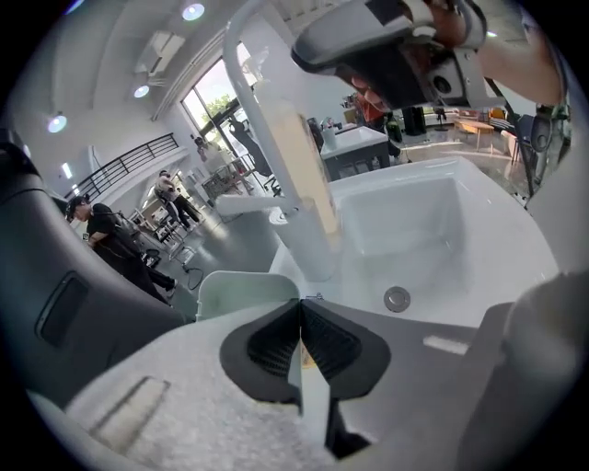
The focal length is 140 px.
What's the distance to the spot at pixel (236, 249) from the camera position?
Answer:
157.0 cm
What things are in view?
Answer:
A white sink with a faucet, a pale green container, black gripper fingers, a railing, people, windows and ceiling lights.
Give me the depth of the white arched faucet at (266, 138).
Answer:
11.4 cm
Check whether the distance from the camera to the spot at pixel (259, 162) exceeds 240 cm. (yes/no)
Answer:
no
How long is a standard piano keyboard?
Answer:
About 1.2 metres
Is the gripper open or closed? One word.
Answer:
Closed
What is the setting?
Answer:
A large, bright indoor workspace
